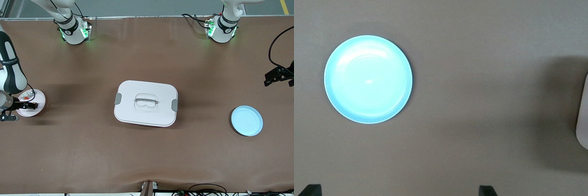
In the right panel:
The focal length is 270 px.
Query: Is the empty light blue plate @ (368, 78) small enough across to fit a 400 mm opening? (Y/N)
Result: Y
